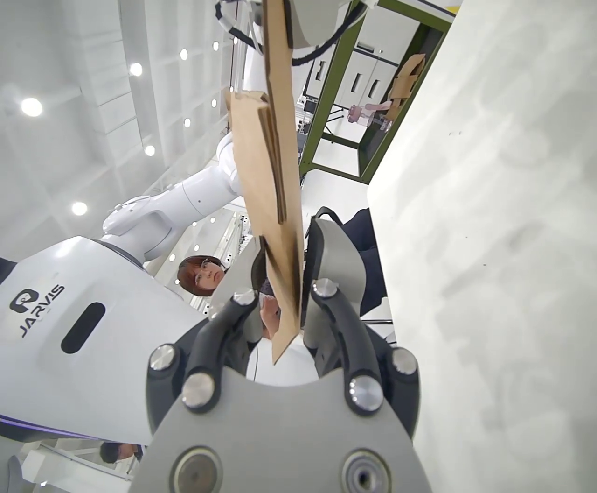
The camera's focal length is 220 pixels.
[request] Compare the depth of the surface at [175, 175] and the surface at [75, 74]. Which is farther?
[reply] the surface at [175, 175]
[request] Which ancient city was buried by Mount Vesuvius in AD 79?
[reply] Pompeii was buried when Mount Vesuvius erupted in AD 79.
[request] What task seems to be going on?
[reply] A robot gripper seems to be handling a piece of brown cardboard.
[request] Guess how far the spot located at [489, 234] is from the lens.
[reply] 0.23 m
[request] Can you tell if the surface at [191, 160] is more than 4 m away from the camera? (Y/N)
[reply] Y
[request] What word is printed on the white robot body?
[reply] JARVIS
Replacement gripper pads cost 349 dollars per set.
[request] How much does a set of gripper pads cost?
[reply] 349 dollars
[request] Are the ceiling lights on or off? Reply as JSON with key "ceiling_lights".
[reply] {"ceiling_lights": "on"}
[request] In this picture, how far from the camera is the surface at [358, 233]?
[reply] 0.80 m
